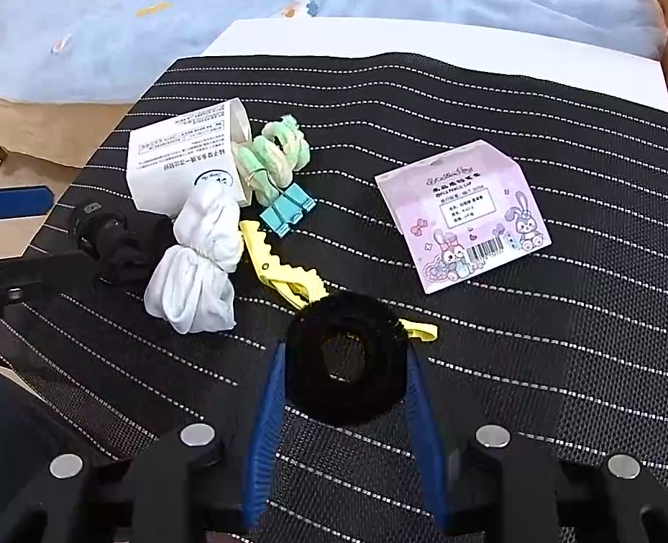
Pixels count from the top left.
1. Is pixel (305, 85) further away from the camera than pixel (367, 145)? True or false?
True.
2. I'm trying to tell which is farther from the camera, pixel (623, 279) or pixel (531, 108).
Pixel (531, 108).
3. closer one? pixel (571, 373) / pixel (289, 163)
Pixel (571, 373).
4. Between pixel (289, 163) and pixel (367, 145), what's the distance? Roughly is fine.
5 cm.
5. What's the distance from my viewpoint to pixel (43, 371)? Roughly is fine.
22 cm.
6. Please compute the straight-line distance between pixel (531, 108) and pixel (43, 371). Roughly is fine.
34 cm.
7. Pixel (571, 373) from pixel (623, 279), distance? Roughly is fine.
5 cm.
